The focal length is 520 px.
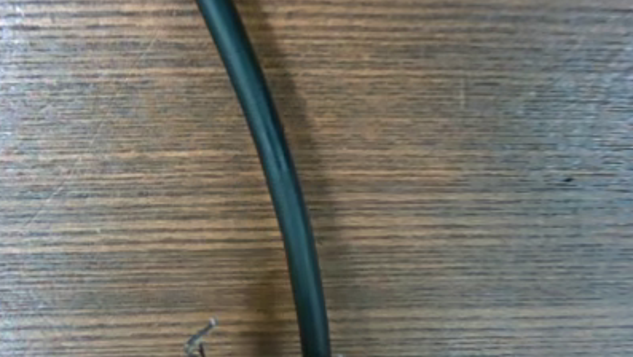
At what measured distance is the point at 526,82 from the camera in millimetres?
101

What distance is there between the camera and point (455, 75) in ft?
0.326

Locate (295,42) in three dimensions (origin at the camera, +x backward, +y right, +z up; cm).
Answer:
(-9.4, -0.4, 2.4)

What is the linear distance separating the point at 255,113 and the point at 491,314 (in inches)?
2.66

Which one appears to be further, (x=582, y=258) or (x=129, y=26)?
(x=582, y=258)

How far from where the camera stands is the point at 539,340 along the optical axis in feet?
0.381

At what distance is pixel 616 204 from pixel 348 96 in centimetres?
6.1

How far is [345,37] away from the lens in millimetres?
95

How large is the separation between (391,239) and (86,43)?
0.223ft

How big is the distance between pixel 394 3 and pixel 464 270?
0.055m

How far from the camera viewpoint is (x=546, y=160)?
10.6 centimetres

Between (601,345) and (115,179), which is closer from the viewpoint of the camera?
(115,179)

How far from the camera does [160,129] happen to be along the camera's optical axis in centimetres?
9.5

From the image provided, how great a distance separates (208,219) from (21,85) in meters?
0.041

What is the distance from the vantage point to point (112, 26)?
0.293ft

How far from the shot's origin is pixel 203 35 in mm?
92

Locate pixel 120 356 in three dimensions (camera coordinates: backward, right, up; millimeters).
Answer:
(-104, -41, -38)

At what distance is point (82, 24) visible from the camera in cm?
8.9

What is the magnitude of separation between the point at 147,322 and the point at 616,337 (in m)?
0.104

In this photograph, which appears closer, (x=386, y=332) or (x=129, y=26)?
(x=129, y=26)

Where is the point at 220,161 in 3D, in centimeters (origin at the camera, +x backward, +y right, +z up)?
(-9.7, -1.8, 0.3)
